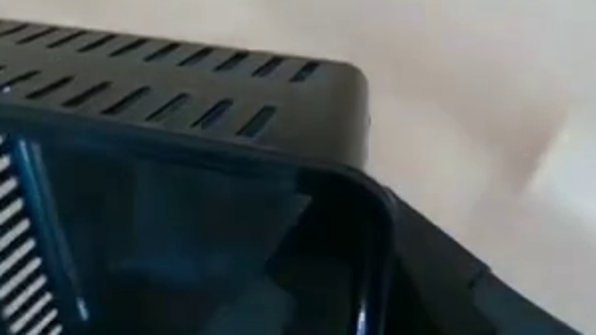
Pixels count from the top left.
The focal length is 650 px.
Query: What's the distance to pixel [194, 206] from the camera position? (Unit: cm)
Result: approximately 17.7 centimeters
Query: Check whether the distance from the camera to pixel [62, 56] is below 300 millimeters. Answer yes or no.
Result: yes
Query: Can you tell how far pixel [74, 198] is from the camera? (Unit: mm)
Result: approximately 179 millimeters
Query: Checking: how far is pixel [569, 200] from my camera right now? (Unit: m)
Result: approximately 0.291 meters
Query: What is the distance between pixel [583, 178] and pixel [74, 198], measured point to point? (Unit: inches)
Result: approximately 8.6 inches
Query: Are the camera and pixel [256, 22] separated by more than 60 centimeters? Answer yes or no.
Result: no
